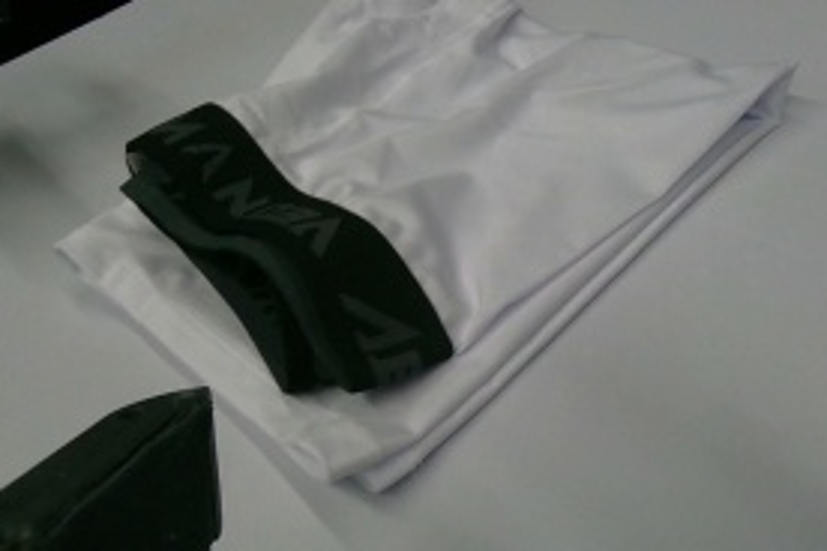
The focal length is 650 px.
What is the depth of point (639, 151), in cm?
24.6
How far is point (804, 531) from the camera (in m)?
0.149
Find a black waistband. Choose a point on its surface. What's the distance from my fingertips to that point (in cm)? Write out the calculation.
Where the fingertips would meet: at (521, 397), depth: about 11.2 cm
Black waistband: at (304, 268), depth: about 19.1 cm
Ahead = object depth - fingertip depth = 19.1 - 11.2 = 7.9 cm
Right of the fingertips: about -5.7 cm
Down from the fingertips: about -3.3 cm
Total distance = sqrt(ahead^2 + right^2 + down^2) = sqrt(7.9^2 + (-5.7)^2 + (-3.3)^2) = 10.3 cm
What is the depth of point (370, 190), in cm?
24.5
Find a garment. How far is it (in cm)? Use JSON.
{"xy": [519, 142], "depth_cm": 26.6}
